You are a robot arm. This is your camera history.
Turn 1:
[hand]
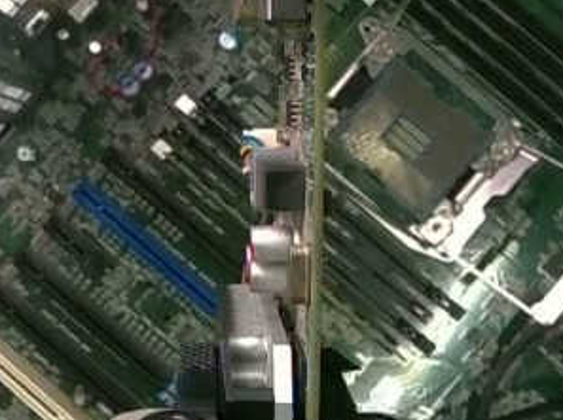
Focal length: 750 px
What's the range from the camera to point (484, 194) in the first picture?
34 cm
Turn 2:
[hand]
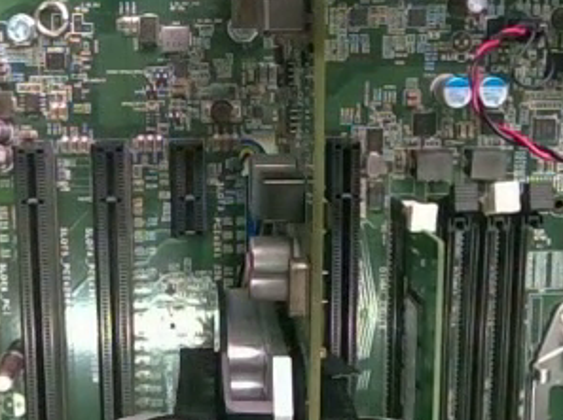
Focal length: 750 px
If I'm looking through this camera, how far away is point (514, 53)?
20 cm
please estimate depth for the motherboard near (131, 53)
19 cm
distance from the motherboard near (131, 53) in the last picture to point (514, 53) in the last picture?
10 cm
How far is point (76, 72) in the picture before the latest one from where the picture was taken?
34 cm
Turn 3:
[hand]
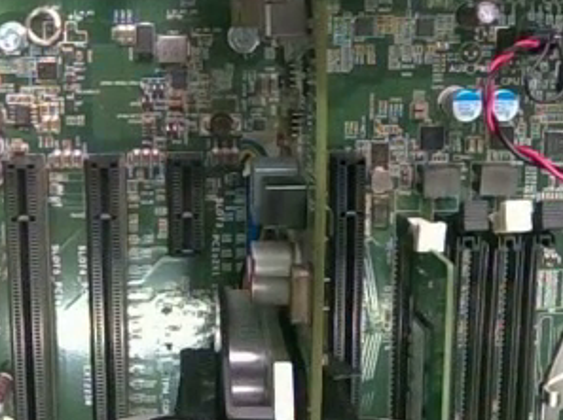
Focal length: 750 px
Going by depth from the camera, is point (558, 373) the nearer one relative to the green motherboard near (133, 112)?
nope
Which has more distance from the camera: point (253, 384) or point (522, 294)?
point (522, 294)
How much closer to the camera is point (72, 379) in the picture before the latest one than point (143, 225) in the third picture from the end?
13 cm
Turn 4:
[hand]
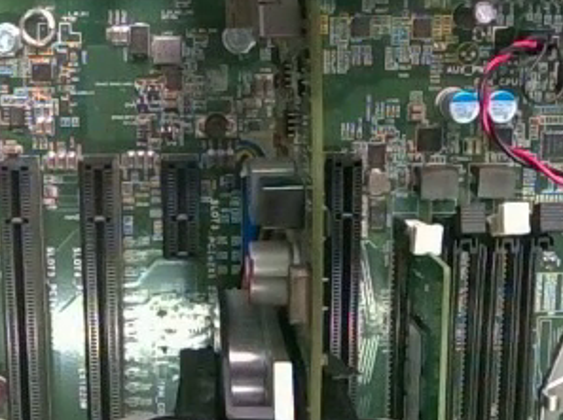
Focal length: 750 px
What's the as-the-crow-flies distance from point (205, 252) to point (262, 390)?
8 cm
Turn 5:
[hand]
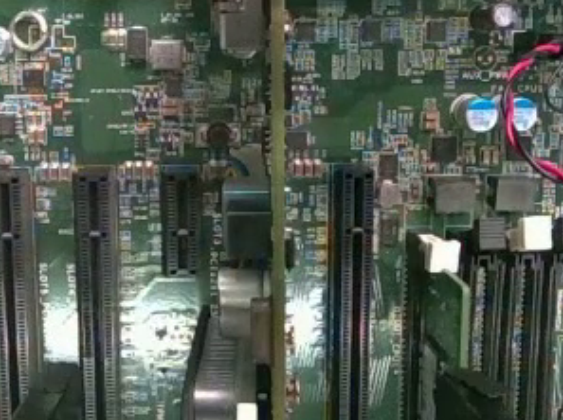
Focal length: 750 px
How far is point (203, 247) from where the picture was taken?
19 cm
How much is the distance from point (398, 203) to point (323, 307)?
3 cm
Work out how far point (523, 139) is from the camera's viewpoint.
19 cm
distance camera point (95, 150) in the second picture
20 cm
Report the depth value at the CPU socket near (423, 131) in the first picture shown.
35 cm
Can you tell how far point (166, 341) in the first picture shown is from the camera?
35 cm
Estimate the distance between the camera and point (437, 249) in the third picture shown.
18 cm
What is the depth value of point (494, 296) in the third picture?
21 cm
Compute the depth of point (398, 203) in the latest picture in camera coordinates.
19 cm
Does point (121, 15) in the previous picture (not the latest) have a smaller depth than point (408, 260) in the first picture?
yep
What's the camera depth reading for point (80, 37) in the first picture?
34 cm
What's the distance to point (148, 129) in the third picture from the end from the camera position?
19 cm
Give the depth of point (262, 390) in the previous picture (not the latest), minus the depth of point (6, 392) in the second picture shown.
-8 cm
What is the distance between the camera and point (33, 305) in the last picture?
18 cm
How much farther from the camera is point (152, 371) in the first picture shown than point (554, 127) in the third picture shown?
14 cm
